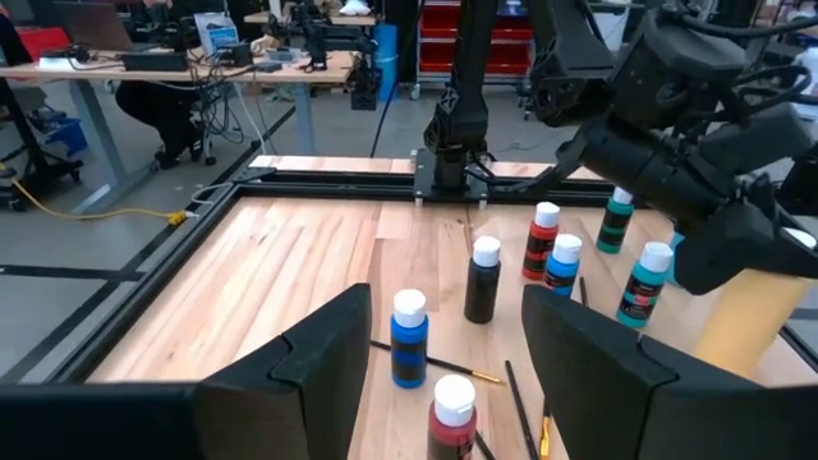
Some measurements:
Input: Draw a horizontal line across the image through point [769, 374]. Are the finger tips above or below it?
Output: above
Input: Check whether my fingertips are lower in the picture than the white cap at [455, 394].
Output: no
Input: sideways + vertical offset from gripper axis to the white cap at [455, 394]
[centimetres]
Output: 1.8 right; 13.8 down
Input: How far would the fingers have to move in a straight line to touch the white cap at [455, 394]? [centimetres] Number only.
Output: 18.7
